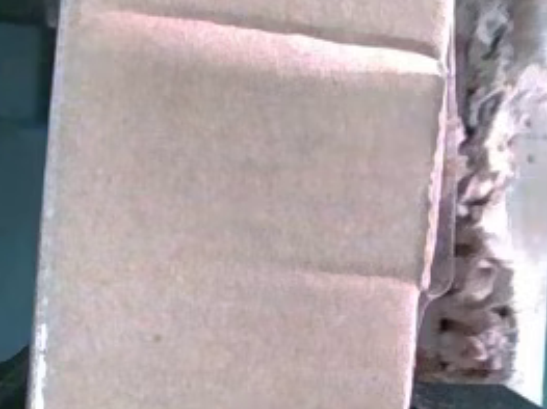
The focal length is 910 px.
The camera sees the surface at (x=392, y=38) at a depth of 126 mm.
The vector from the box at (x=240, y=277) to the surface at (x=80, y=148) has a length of 27 mm.
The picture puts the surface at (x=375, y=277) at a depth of 124 mm.
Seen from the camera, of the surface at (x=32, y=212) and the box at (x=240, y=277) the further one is the surface at (x=32, y=212).
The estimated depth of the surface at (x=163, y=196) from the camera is 118 mm.
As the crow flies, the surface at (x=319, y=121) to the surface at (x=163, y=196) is 23 mm.
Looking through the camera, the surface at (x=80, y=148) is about 115 mm away.
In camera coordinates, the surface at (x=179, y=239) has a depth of 118 mm.
